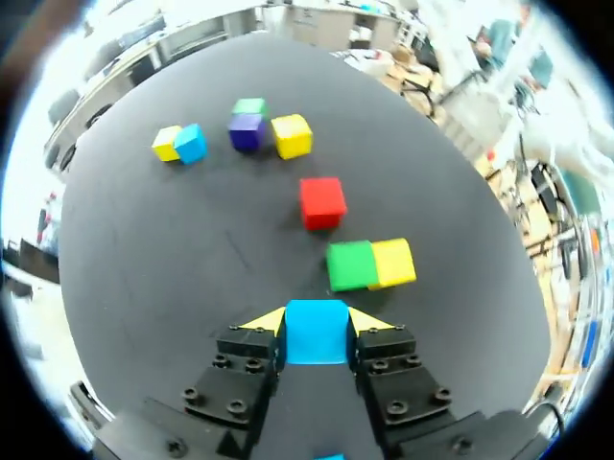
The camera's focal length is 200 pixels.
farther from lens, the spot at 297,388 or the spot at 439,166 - the spot at 439,166
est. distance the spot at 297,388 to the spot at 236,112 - 27 cm
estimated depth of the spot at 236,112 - 18 cm
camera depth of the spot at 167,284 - 15 cm
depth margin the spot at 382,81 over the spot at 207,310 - 141 cm
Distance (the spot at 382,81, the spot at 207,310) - 229 cm
